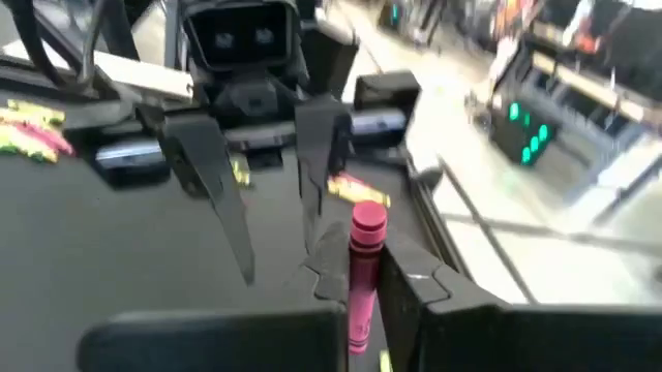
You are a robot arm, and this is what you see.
The thin pink wax crayon at [360, 271] appears at a camera distance of 9.5cm.
From the camera's viewpoint, the farther of the spot at pixel [176, 155] and the spot at pixel [215, 17] is the spot at pixel [176, 155].
From the viewpoint of this photo, the spot at pixel [429, 343] is 6.0cm away.
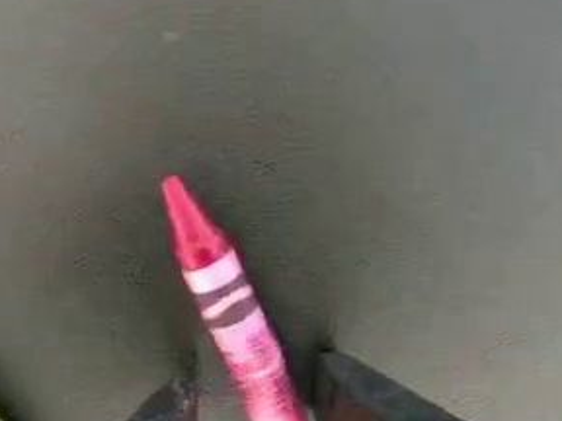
The pink crayon at [240, 359] appears at a camera distance of 9.6cm.
From the viewpoint of this photo, the spot at pixel [555, 242] is 10.9cm away.
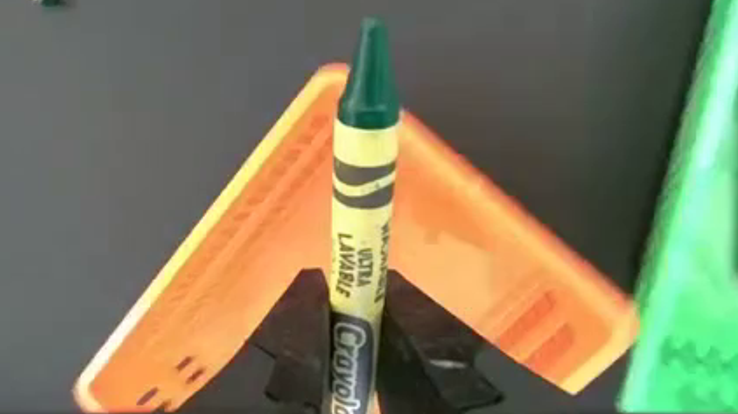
The spot at pixel [0, 248] appears at a camera distance of 26.7cm.
From the viewpoint of this photo, the green-tipped crayon at [355, 254] is 8.5cm away.
